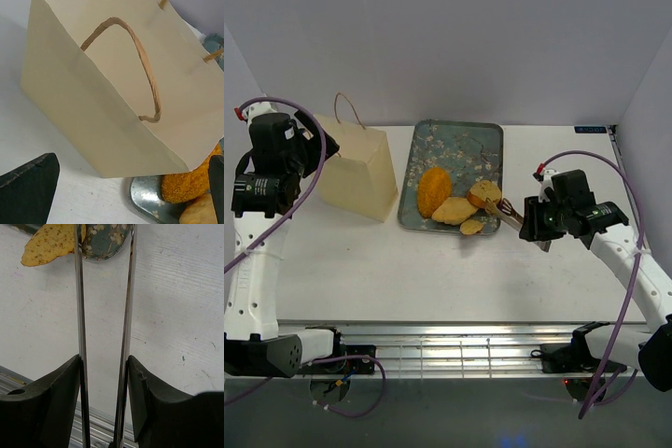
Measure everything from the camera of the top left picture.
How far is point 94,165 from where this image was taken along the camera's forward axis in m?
0.47

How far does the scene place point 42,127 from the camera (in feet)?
1.59

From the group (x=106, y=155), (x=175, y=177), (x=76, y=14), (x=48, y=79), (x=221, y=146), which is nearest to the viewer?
(x=76, y=14)

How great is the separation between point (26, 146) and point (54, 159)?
34.0cm

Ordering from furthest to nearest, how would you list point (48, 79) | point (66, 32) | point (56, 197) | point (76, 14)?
point (56, 197) → point (48, 79) → point (76, 14) → point (66, 32)

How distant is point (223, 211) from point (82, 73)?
19.6cm

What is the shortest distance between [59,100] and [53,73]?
2.32 inches

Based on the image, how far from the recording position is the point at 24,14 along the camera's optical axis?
51.9cm

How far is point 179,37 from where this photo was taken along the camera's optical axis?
31.1 cm

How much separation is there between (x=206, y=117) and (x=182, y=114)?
41 mm

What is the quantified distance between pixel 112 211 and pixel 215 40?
0.45m

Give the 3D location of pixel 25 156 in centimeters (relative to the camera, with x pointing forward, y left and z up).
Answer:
(46.5, 13.9, -7.3)

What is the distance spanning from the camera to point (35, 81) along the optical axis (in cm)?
40.6

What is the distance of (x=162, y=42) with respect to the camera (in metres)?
0.33

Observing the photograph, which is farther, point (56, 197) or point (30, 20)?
point (56, 197)

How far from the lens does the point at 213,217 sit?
0.49 meters

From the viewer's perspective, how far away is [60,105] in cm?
39.7

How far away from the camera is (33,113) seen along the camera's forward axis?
1.589 feet

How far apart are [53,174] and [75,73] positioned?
0.16m

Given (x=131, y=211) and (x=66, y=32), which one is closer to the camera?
(x=66, y=32)

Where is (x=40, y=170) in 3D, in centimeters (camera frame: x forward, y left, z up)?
(12.7, 3.2, -2.6)

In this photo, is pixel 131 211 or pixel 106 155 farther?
pixel 131 211

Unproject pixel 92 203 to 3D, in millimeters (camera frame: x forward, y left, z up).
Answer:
(482, 33, -158)
